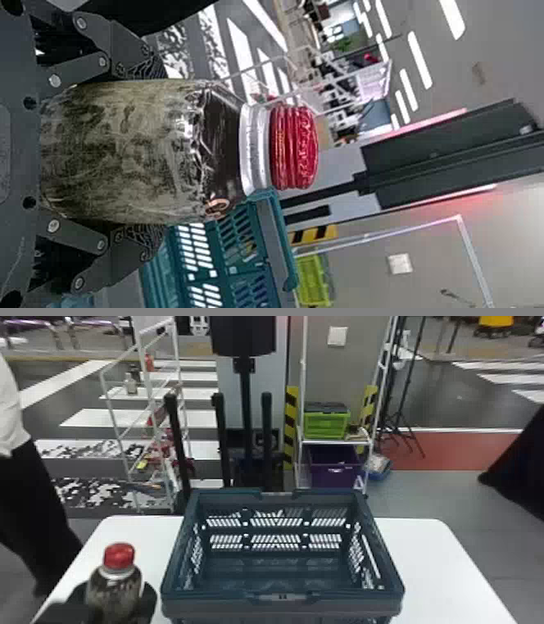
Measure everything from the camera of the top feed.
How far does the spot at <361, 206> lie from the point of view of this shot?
Approx. 2.10 m.

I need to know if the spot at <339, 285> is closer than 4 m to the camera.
Yes.

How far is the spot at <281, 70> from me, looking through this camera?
Approx. 5.76 m.

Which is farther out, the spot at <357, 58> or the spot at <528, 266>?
The spot at <357, 58>.

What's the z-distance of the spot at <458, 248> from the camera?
Approx. 1.83 m.

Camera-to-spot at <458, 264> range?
Approx. 1.83 m.

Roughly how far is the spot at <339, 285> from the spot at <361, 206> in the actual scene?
Approx. 0.63 m.

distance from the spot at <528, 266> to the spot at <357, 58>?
Approx. 6.16 m.

